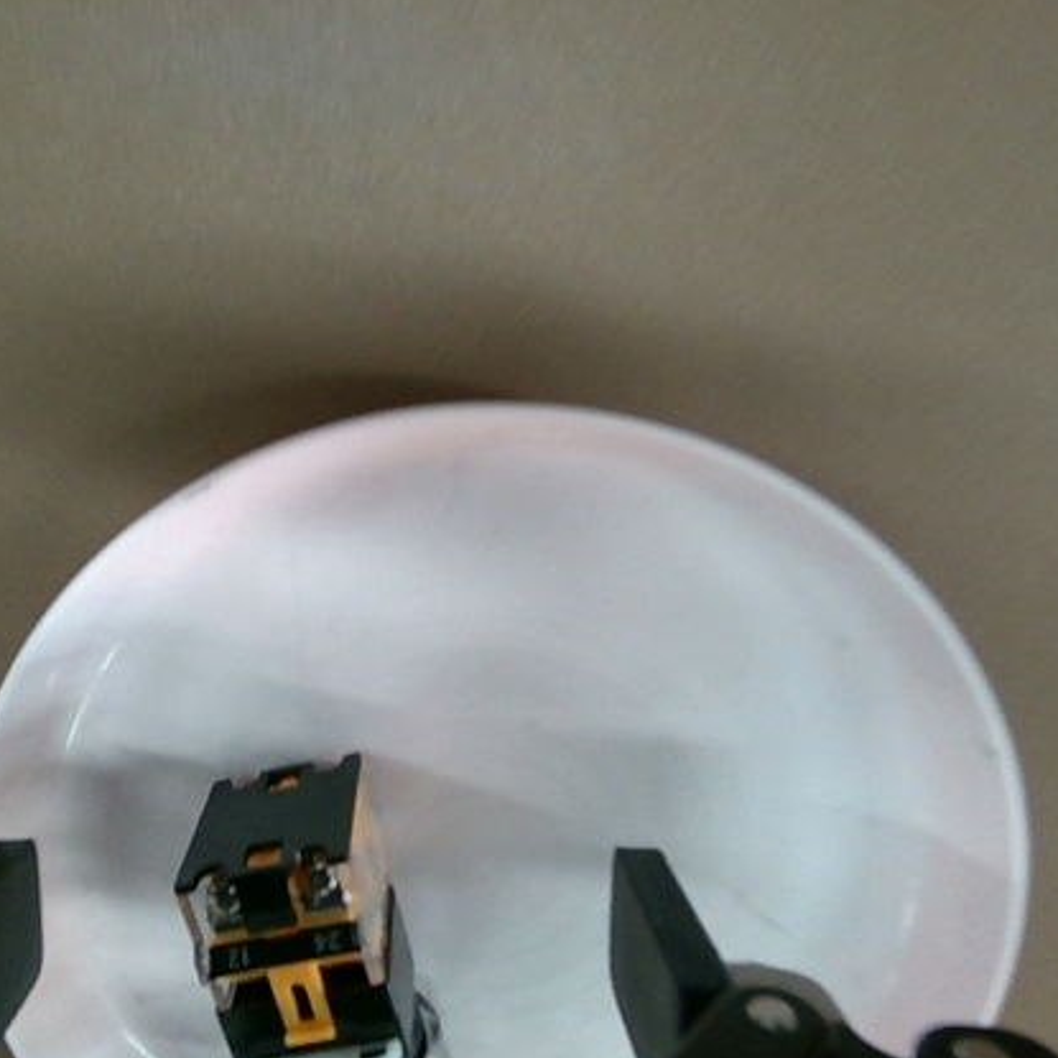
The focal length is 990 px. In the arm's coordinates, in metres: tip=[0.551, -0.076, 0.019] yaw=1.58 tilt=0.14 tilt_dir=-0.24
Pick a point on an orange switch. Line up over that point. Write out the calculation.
Orange switch: at (307, 947)
Going straight down, the gripper lands at: (334, 873)
Offset right in the image ≈ -0.004 m
Offset up in the image ≈ -0.007 m
Image right, in the arm's axes = (cos(yaw), sin(yaw)) = (cos(1.58), sin(1.58)) = (-0.009, 1.000)
Image up, in the arm's axes = (-sin(yaw), cos(yaw)) = (-1.000, -0.009)
Move = offset right * image right + offset up * image up = -0.004 * (-0.009, 1.000) + (-0.007) * (-1.000, -0.009) = (0.007, -0.004) m
Goal = tip + move = (0.551, -0.076) + (0.007, -0.004) = (0.558, -0.080) m
Distance to move = sqrt(0.007^2 + (-0.004)^2) = 0.008 m
Already lined up (within 0.02 m)? 0.008 < 0.02, so yes
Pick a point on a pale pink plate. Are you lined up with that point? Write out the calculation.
Pale pink plate: at (597, 638)
Going straight down, the gripper lands at: (334, 873)
Offset right in the image ≈ 0.045 m
Offset up in the image ≈ 0.034 m
Image right, in the arm's axes = (cos(yaw), sin(yaw)) = (cos(1.58), sin(1.58)) = (-0.009, 1.000)
Image up, in the arm's axes = (-sin(yaw), cos(yaw)) = (-1.000, -0.009)
Move = offset right * image right + offset up * image up = 0.045 * (-0.009, 1.000) + 0.034 * (-1.000, -0.009) = (-0.034, 0.045) m
Goal = tip + move = (0.551, -0.076) + (-0.034, 0.045) = (0.517, -0.031) m
Distance to move = sqrt((-0.034)^2 + 0.045^2) = 0.056 m
Lined up (within 0.02 m)? 0.056 >= 0.02, so no
